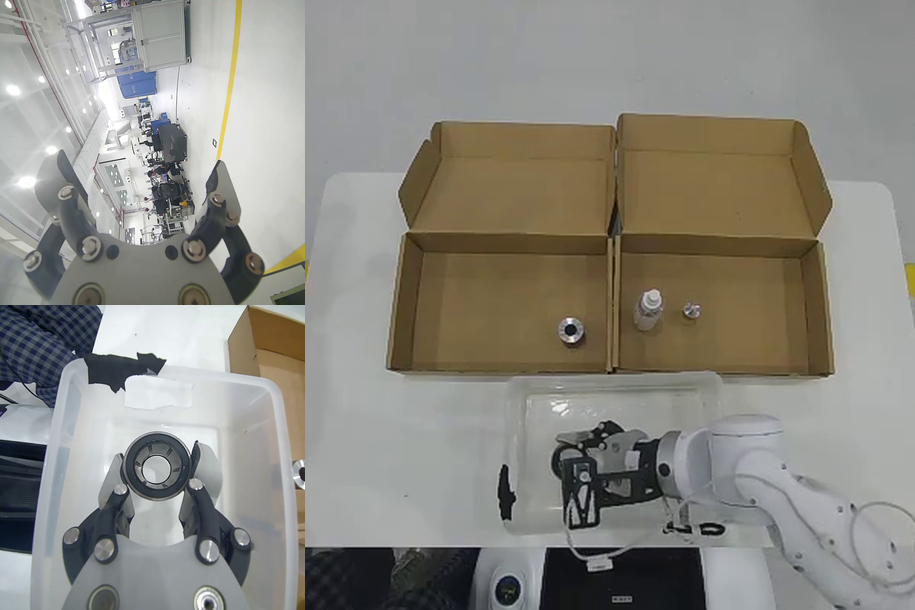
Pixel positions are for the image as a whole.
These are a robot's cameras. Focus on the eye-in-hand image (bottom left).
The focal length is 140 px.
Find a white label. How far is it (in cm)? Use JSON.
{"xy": [159, 394], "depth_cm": 14.7}
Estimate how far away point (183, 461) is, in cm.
11.0
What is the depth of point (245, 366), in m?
0.195
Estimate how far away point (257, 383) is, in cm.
12.4
